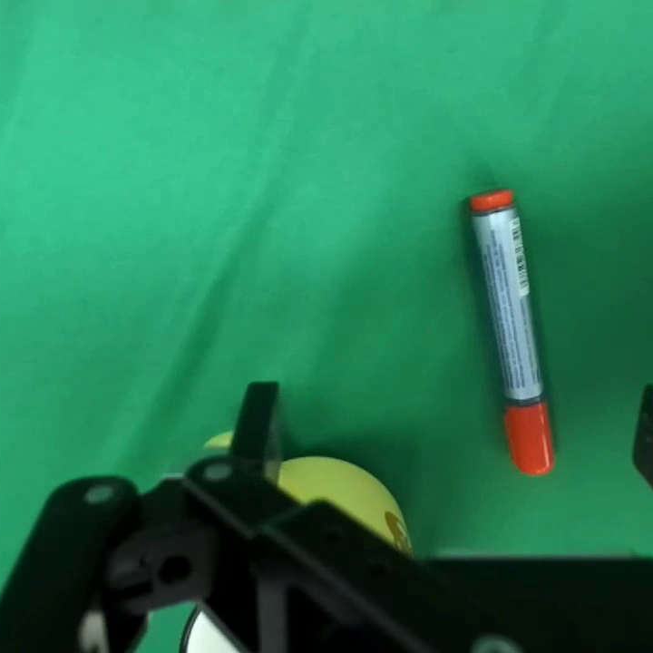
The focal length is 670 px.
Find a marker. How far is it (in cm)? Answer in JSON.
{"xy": [493, 205], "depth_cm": 26.5}
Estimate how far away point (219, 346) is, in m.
0.296
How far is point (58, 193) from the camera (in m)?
0.277
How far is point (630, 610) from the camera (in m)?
0.086
